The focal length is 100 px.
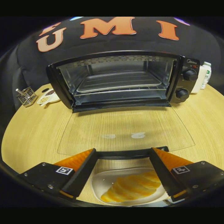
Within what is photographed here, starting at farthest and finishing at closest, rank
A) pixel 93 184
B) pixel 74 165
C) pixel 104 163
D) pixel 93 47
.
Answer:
pixel 93 47, pixel 104 163, pixel 93 184, pixel 74 165

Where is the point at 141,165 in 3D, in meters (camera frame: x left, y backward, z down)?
(-0.055, -0.170, 0.124)

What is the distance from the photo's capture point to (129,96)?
0.303 meters

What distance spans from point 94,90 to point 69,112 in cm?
12.0

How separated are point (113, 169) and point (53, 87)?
0.268 meters

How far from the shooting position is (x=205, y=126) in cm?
20.9

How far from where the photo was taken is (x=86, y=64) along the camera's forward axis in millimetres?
204

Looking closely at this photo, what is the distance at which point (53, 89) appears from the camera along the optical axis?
0.241 metres

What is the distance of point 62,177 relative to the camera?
64 millimetres

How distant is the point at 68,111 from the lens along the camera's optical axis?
33.0 cm

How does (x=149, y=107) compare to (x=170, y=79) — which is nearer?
(x=170, y=79)

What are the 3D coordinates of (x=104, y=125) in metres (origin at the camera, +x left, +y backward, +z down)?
(0.020, -0.267, 0.040)

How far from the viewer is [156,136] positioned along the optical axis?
220 millimetres

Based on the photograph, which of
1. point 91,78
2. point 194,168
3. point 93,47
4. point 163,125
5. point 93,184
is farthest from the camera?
point 93,47

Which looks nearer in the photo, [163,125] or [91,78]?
[163,125]

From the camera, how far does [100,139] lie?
0.237 metres

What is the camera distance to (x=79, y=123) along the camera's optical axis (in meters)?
0.282

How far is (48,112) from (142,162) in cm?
37.9

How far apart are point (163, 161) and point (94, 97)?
0.274 m

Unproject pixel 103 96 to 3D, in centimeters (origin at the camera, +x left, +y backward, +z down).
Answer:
(2.8, -31.2, -5.5)

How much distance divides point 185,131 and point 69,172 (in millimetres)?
276

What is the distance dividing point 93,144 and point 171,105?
270 millimetres
